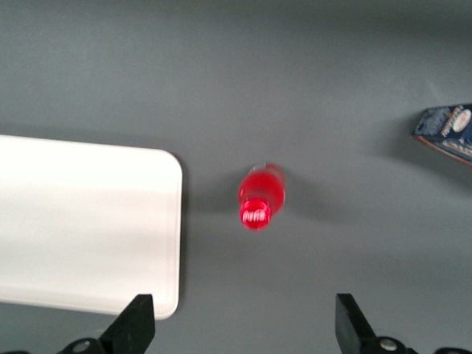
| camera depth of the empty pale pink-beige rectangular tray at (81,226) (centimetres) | 47.8 |
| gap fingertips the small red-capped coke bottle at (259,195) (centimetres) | 14.2 |
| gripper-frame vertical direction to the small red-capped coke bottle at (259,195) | up |
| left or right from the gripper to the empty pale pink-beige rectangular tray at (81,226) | left |
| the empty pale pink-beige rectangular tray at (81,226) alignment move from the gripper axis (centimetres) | left by 27.1 / down by 3.9 |
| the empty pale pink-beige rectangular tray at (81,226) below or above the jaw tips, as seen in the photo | above |
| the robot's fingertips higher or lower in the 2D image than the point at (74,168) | lower |
